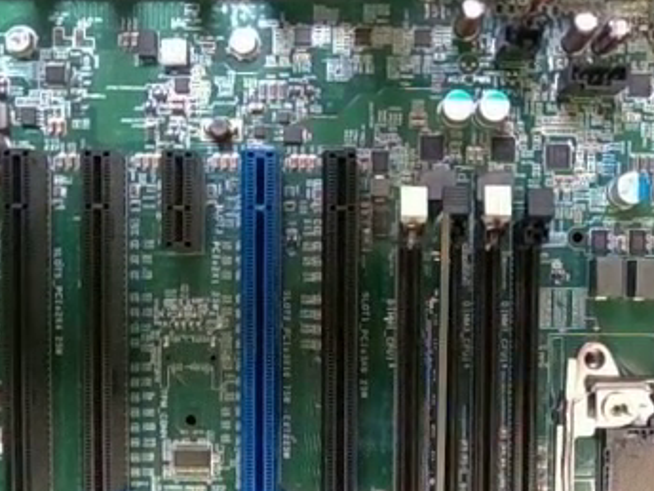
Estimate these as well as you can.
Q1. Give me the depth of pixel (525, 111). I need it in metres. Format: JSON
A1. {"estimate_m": 0.202}

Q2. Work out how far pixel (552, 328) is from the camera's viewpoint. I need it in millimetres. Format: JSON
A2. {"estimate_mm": 196}

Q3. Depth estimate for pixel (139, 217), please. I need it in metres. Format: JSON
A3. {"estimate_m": 0.204}

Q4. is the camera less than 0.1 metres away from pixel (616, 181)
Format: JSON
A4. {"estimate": false}

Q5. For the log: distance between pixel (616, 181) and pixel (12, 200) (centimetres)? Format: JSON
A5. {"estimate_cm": 15.4}

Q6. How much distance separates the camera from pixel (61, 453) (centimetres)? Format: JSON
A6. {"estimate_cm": 19.9}

